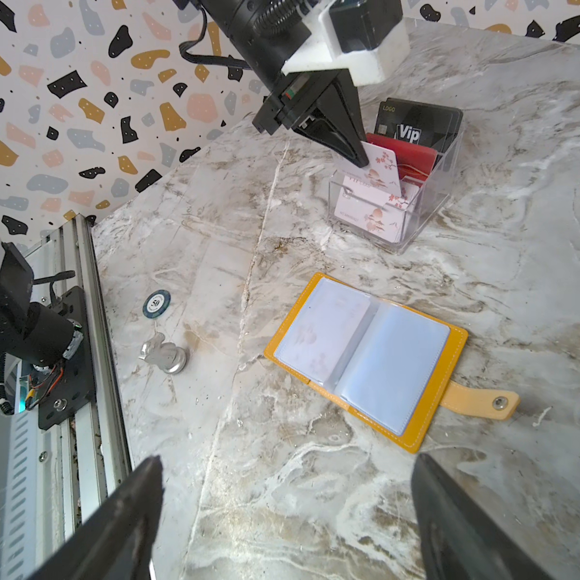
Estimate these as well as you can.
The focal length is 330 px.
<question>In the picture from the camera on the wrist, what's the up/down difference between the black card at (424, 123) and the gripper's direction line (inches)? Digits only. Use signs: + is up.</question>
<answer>+3.0</answer>
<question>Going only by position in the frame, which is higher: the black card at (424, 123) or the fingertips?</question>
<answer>the black card at (424, 123)</answer>
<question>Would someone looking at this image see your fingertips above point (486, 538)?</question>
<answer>yes</answer>
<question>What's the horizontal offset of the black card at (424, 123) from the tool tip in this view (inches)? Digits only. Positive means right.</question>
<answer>+5.8</answer>
